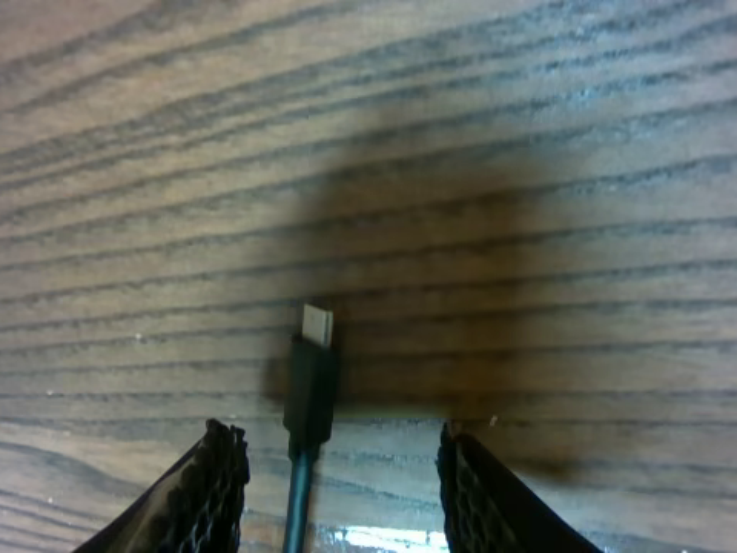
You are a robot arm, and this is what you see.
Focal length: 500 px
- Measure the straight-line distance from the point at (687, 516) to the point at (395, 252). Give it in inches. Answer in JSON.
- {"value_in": 3.0}
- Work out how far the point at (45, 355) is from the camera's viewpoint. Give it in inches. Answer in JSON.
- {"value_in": 4.9}
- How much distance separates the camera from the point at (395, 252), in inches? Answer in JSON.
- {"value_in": 4.0}
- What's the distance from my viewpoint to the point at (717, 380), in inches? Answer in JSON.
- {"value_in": 3.6}
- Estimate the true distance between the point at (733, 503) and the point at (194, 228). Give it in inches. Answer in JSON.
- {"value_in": 4.7}
